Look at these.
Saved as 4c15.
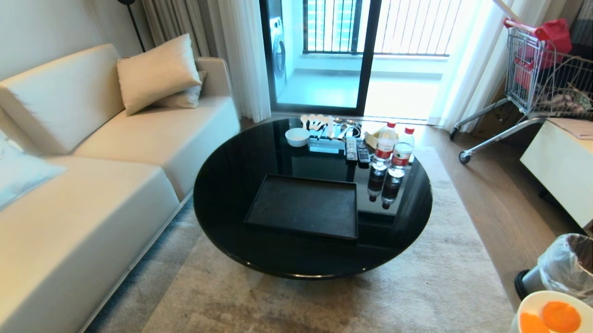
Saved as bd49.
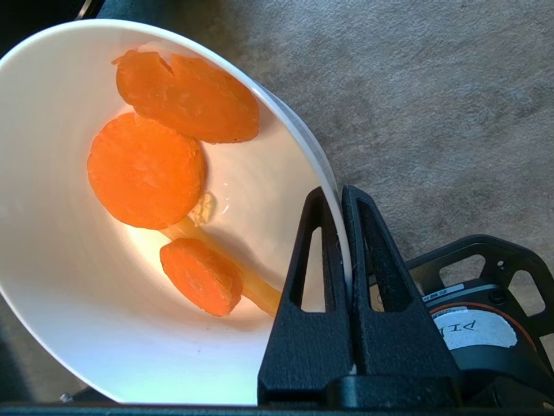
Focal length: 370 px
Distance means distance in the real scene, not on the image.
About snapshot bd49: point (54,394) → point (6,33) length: 44.7 inches
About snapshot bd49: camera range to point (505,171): 28.5 inches
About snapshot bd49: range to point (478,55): 27.0 inches
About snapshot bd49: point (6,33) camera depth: 16.6 inches
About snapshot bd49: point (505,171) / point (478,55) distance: 9.4 inches
